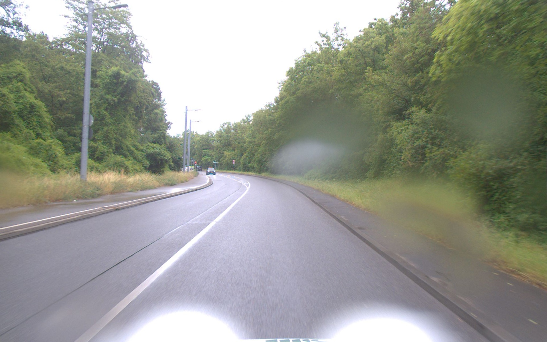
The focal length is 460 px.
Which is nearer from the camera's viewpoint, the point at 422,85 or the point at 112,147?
the point at 422,85

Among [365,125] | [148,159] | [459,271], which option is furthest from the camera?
[148,159]

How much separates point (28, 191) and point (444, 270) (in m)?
15.2

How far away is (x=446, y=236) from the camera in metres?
9.33

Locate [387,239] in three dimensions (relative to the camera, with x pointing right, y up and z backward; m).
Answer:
(2.26, -1.41, -9.52)

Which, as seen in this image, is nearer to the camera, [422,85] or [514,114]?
[514,114]

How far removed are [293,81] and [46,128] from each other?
111 ft

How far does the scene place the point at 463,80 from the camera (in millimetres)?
19796

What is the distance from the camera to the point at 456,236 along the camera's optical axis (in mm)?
8848

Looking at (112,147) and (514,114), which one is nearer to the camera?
(514,114)

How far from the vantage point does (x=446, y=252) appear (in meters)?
8.12

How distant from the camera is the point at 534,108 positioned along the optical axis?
1216 cm

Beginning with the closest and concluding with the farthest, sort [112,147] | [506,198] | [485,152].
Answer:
1. [506,198]
2. [485,152]
3. [112,147]

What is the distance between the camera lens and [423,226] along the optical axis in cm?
1065

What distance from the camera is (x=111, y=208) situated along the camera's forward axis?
16516 mm

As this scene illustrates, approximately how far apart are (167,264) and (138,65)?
4275 cm

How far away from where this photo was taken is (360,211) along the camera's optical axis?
16092 millimetres

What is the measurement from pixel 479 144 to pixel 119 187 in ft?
58.6

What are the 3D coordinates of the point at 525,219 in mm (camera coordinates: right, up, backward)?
(5414, -1079, -10065)

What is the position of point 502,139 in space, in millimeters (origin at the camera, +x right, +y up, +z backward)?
(6758, 828, -13845)

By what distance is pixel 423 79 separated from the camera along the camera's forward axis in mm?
22678

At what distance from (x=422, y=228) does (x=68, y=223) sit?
9.20 m

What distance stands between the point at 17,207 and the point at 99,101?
82.6 ft
